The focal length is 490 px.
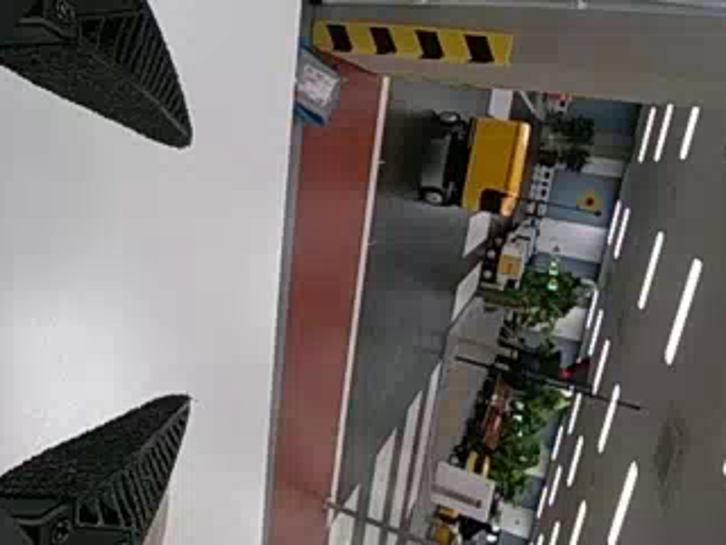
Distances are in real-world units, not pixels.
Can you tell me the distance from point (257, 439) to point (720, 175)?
655.4 centimetres

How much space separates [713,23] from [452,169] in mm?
2559

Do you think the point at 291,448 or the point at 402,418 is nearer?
the point at 291,448

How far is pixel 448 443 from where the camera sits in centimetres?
849.7

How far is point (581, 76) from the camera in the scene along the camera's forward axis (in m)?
1.829

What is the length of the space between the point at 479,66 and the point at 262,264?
1781 millimetres

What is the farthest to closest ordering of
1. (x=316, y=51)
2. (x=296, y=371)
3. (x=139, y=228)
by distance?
1. (x=296, y=371)
2. (x=316, y=51)
3. (x=139, y=228)

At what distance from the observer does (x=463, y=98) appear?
487.5 cm

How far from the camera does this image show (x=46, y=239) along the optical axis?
0.305 meters

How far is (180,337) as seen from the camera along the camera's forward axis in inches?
17.05

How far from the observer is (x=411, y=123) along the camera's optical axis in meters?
3.589

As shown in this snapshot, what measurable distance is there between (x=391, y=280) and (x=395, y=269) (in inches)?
4.06

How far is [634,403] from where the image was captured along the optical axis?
274.61 inches

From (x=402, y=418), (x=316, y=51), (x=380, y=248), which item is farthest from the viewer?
(x=402, y=418)

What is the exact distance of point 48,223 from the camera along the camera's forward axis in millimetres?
303

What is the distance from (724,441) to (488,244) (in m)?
5.561

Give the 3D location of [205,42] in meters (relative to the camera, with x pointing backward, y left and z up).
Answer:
(-0.382, 0.121, 0.178)

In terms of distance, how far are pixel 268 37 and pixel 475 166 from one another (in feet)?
11.797

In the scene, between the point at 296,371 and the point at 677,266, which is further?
the point at 677,266

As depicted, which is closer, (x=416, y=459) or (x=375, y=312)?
(x=375, y=312)

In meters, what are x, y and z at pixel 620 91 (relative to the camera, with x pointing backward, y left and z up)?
(-2.071, -1.122, 0.786)

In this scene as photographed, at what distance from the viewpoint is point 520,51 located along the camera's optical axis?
173.1 cm

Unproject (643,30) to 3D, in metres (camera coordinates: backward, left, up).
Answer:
(-1.540, -0.913, 0.787)
